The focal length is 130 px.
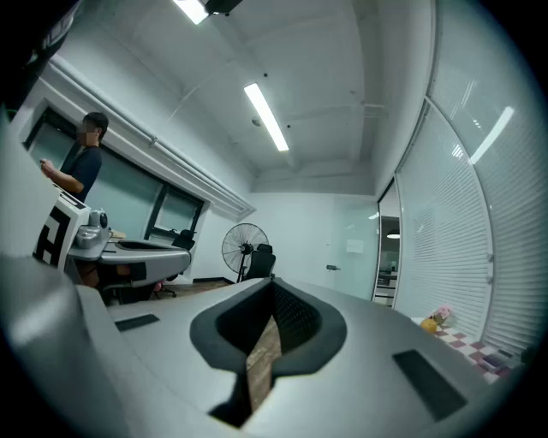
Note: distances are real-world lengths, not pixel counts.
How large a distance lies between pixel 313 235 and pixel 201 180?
2.507 m

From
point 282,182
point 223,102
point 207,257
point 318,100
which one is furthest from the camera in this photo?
point 282,182

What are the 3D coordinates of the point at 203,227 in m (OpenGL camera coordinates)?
(-1.561, -0.242, -2.624)

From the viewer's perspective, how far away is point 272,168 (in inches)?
146.97

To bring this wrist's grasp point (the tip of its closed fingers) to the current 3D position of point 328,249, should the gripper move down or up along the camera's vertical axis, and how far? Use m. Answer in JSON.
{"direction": "down", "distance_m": 0.567}

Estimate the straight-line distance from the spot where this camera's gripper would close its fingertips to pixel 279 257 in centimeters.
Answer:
270.5

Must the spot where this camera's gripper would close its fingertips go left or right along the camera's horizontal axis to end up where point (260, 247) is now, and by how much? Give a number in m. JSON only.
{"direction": "left", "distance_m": 0.300}

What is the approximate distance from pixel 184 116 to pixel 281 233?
319.8 centimetres

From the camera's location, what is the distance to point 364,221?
222.2cm

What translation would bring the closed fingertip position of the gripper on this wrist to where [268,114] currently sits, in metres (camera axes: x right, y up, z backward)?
(-0.083, 1.551, -1.488)

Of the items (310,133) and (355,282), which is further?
(310,133)

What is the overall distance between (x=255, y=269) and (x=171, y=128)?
3.188 m

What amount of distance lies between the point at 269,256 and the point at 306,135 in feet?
9.032

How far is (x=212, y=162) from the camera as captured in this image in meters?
2.618

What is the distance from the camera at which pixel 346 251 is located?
217.0 centimetres

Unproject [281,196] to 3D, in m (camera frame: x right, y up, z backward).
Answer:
(0.168, 0.525, -3.258)

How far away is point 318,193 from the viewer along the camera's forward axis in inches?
112.70

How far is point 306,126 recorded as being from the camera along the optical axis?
230.3 cm

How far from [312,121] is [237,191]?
2.404m

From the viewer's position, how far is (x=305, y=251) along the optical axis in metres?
2.500

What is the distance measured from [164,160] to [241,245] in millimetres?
2001

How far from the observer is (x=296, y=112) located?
6.745 feet

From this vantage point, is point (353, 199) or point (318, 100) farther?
point (353, 199)

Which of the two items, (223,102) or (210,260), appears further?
(210,260)

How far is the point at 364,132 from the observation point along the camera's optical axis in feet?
6.457

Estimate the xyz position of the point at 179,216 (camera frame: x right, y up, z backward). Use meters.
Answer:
(-2.044, 0.002, -2.417)

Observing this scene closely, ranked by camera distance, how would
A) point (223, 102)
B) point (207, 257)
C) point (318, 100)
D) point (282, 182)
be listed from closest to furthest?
point (318, 100), point (223, 102), point (207, 257), point (282, 182)
